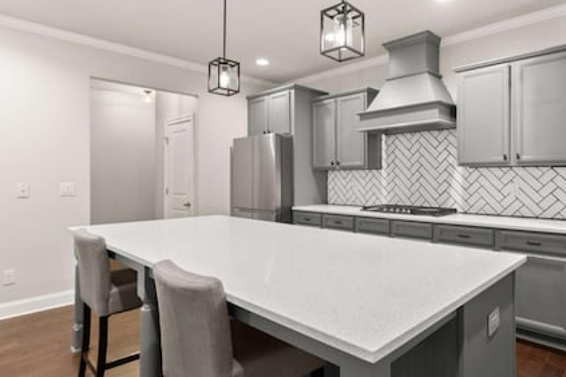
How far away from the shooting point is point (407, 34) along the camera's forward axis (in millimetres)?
3626

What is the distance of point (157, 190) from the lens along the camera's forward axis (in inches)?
261

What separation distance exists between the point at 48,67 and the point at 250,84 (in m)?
2.37

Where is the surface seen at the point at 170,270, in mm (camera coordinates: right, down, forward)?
(-357, 272, 1294)

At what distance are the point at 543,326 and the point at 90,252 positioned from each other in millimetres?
2965

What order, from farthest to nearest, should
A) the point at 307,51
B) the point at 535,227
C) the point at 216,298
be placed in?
1. the point at 307,51
2. the point at 535,227
3. the point at 216,298

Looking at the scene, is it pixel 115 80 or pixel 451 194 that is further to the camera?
pixel 115 80

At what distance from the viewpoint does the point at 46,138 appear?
13.1 ft

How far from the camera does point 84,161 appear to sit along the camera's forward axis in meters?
4.22

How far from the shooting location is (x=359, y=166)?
13.7ft

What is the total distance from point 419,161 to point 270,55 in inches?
84.7

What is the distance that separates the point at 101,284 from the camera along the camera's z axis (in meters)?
2.12

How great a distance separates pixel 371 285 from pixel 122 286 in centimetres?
163

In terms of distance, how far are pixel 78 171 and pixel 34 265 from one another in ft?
3.19

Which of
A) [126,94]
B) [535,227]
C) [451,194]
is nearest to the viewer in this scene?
[535,227]

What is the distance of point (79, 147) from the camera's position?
418 centimetres

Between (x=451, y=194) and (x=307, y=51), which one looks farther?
(x=307, y=51)

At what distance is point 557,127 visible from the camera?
2.58 metres

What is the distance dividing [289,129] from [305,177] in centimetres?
63

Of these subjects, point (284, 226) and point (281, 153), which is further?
point (281, 153)

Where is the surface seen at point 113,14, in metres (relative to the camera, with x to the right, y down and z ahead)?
(-1.45, -1.53, 3.55)

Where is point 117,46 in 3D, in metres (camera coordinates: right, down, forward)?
(-1.73, -1.53, 4.34)

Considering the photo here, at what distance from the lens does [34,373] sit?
2.64 m
